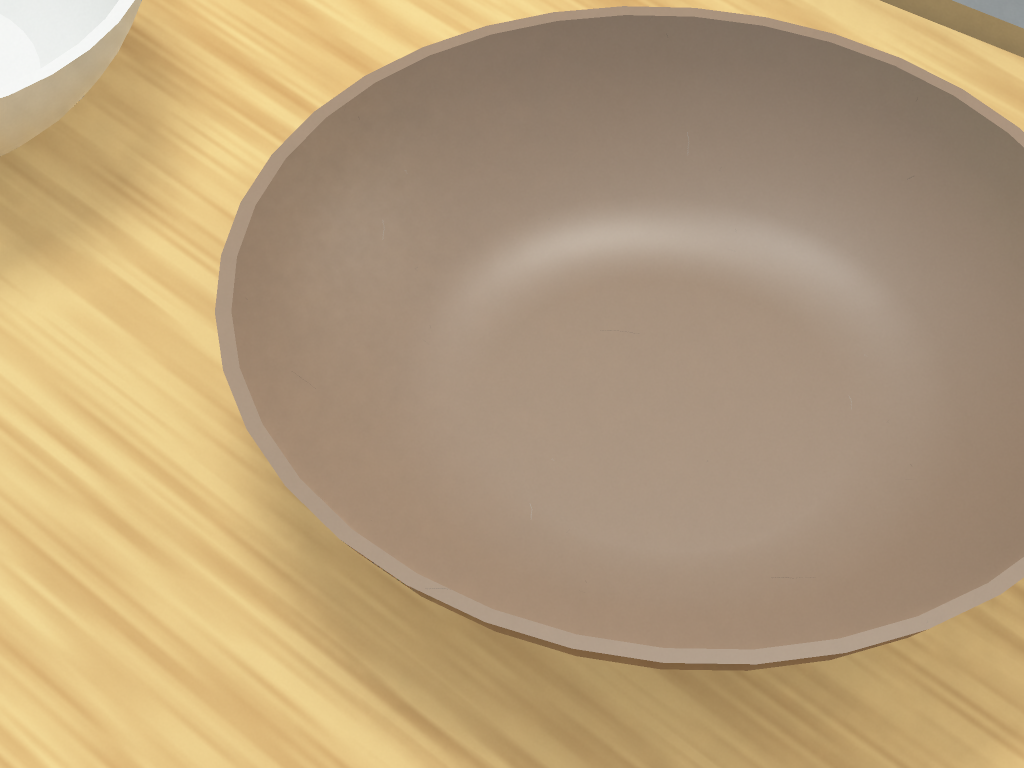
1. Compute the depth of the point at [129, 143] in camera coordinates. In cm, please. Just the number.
53.0
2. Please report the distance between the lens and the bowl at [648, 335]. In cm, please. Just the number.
48.9
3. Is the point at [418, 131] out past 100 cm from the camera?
nope
